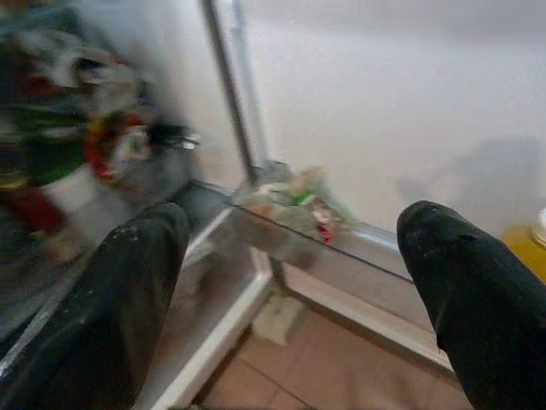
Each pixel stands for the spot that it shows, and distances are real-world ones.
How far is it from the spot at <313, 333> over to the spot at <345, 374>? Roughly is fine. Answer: Approximately 12 cm.
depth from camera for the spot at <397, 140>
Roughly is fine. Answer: I'd say 42 cm.
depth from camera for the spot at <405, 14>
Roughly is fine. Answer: Looks like 33 cm.
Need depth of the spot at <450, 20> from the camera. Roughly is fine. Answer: Looks like 31 cm.
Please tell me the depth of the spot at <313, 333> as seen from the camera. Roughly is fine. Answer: About 89 cm from the camera.
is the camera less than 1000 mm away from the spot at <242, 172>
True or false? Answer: True
